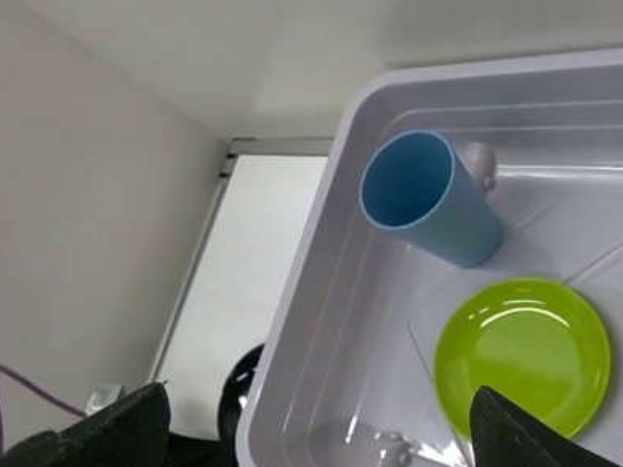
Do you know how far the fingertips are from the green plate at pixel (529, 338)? From the fingertips, the distance to the green plate comes to 16.4 in.
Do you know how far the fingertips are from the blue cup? From the fingertips, the distance to the blue cup comes to 14.2 in.
